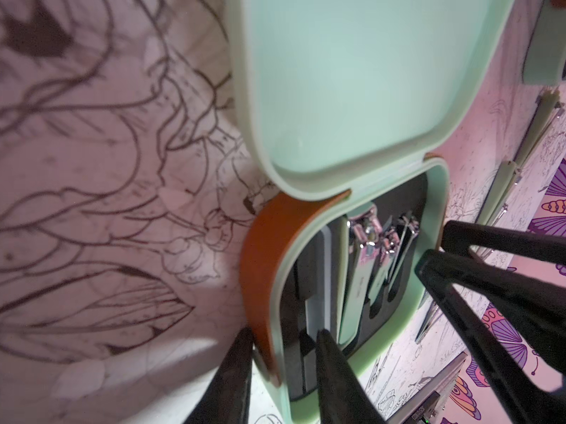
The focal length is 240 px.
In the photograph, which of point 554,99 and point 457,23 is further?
point 554,99

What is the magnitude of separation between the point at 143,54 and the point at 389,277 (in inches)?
5.11

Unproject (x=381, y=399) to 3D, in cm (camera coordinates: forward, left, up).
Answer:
(25.2, -10.4, -18.6)

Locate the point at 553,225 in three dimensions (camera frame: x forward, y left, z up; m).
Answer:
(0.488, -0.562, -0.026)

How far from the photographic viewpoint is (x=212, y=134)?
2.46 inches

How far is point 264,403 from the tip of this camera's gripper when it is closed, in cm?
4.9

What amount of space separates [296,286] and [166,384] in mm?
54

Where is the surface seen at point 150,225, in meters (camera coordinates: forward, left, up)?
(0.062, 0.034, -0.003)

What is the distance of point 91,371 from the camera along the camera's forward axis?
66mm

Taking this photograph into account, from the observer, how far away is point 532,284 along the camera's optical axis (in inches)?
3.48

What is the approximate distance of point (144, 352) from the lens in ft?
0.239

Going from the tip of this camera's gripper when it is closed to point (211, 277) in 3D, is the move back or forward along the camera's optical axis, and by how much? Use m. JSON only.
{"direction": "back", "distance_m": 0.018}

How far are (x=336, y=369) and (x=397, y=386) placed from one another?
10.80 inches

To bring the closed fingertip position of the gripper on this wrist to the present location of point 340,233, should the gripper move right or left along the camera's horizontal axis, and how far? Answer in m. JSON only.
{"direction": "right", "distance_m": 0.019}

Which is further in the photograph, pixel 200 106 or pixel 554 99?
pixel 554 99

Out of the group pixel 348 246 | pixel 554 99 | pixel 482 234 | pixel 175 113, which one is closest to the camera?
pixel 175 113

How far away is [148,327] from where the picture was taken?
0.071 m

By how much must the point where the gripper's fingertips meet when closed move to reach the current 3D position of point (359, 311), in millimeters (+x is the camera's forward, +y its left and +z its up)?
(20, -37, 3)

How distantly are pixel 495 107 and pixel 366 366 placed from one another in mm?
192

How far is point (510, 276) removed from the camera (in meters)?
0.093

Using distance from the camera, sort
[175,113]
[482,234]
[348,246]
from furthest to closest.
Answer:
[482,234]
[348,246]
[175,113]

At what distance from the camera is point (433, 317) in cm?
26.2

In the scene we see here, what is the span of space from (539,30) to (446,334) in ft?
1.135

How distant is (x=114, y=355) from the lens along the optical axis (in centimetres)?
6.8

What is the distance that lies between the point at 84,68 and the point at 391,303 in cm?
16.0

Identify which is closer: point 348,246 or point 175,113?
point 175,113

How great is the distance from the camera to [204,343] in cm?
8.5
